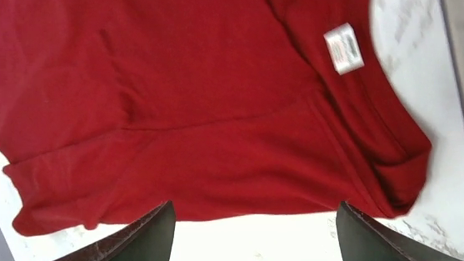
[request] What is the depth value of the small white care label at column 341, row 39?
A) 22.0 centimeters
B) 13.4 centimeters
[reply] A
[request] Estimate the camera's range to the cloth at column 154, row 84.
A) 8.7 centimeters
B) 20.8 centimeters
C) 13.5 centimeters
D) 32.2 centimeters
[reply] D
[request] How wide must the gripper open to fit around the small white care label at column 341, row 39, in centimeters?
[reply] 1.9 centimeters
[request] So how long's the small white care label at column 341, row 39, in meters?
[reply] 0.030 meters
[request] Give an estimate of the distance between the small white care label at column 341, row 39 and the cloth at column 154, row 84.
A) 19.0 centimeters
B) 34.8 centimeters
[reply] A
